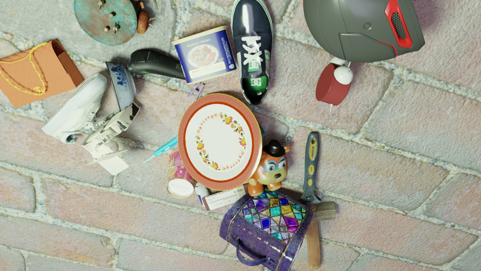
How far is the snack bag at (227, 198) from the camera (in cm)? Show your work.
Edge pixels: (204, 204), (247, 190)
Physical span parallel to the image plane ~ 13.2 cm
Apparent span = sqrt((247 - 204)**2 + (204 - 190)**2) = 45 px
Focal length ~ 340 px
Depth = focal length * physical span / apparent span = 340 * 13.2 / 45 = 99.7 cm
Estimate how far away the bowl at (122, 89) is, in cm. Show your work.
Edge pixels: (107, 61), (122, 110)
Physical span parallel to the image plane ~ 11.4 cm
Apparent span = sqrt((122 - 107)**2 + (110 - 61)**2) = 51 px
Depth = focal length * physical span / apparent span = 340 * 11.4 / 51 = 76.0 cm
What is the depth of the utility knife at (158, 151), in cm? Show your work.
Edge pixels: (143, 163), (177, 139)
Physical span parallel to the image plane ~ 11.2 cm
Apparent span = sqrt((177 - 143)**2 + (163 - 139)**2) = 42 px
Depth = focal length * physical span / apparent span = 340 * 11.2 / 42 = 90.7 cm
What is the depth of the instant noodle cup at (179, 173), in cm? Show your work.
Edge pixels: (178, 149), (174, 197)
Physical span parallel to the image plane ~ 12.6 cm
Apparent span = sqrt((178 - 174)**2 + (197 - 149)**2) = 48 px
Depth = focal length * physical span / apparent span = 340 * 12.6 / 48 = 89.2 cm
